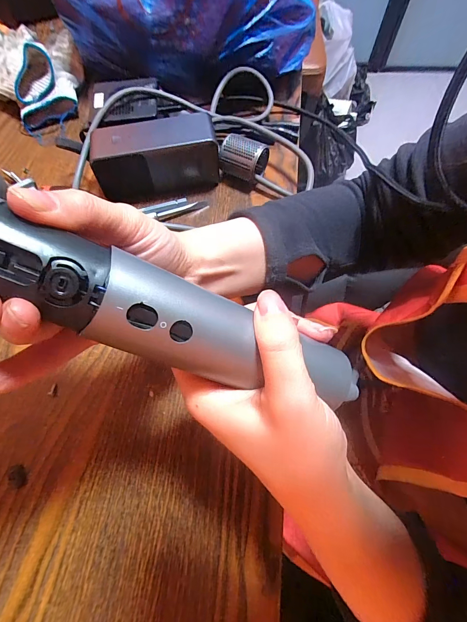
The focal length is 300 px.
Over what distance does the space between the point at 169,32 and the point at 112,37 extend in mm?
76

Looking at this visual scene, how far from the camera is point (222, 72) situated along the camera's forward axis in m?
0.366

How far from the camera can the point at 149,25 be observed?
33.7 centimetres

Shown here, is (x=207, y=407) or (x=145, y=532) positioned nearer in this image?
(x=207, y=407)

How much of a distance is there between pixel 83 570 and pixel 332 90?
65.31 inches

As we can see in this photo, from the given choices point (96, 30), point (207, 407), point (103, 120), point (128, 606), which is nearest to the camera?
point (207, 407)

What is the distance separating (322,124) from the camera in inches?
44.77

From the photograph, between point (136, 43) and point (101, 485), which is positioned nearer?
point (101, 485)

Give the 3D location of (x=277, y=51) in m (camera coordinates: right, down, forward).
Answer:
(0.050, -0.311, 0.383)

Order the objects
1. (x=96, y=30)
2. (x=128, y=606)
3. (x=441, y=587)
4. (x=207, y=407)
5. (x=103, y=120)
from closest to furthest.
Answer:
(x=207, y=407)
(x=128, y=606)
(x=441, y=587)
(x=103, y=120)
(x=96, y=30)

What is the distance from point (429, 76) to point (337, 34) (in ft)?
1.942

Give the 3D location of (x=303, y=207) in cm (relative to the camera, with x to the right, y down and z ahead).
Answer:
(5.3, -8.0, 24.3)

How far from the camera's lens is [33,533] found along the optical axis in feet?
0.637

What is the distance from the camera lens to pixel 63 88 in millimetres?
397

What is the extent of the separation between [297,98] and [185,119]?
0.195 m

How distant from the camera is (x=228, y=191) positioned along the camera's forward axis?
347mm

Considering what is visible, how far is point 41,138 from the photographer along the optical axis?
0.386 meters

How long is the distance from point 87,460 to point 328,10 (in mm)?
1642

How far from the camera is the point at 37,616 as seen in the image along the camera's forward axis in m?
0.173

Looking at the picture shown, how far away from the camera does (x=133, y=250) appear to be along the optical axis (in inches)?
5.52

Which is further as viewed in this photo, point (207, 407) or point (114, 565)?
point (114, 565)

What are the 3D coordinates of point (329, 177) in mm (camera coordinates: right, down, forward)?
(371, -520, 1238)

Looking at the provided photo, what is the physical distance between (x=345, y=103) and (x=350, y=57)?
0.180 m
